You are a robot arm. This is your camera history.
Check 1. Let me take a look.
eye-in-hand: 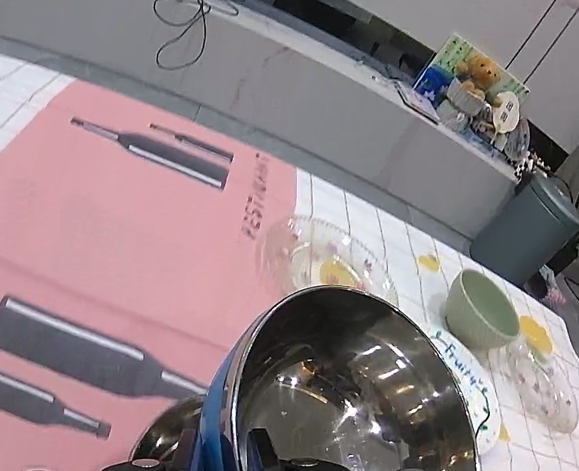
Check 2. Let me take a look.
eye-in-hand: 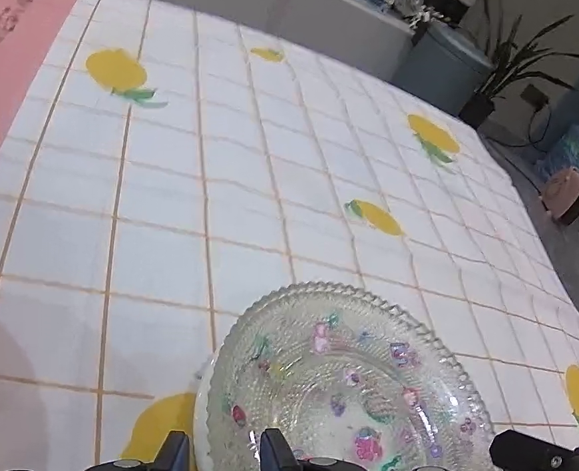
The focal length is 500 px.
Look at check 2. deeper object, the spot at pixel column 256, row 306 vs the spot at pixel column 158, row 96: the spot at pixel column 158, row 96
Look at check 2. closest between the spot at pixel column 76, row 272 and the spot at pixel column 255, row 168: the spot at pixel column 76, row 272
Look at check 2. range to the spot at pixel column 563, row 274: 1.6m
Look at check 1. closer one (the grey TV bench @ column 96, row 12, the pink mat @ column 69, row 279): the pink mat
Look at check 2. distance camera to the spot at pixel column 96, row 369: 0.2m
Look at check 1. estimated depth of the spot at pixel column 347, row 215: 0.6m
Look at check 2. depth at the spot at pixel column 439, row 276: 0.3m
